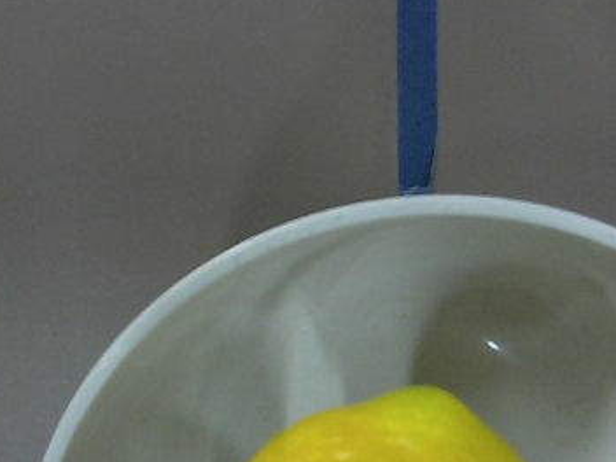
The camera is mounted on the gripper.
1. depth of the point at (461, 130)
20.5 cm.
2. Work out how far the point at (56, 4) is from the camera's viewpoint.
20.8 cm.
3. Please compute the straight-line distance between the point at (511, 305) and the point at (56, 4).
13.7 cm.
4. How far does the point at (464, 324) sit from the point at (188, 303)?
7.1 cm.
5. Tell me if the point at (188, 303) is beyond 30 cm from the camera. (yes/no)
No.
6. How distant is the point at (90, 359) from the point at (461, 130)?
11.3 cm.
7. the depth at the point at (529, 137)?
20.4 cm.
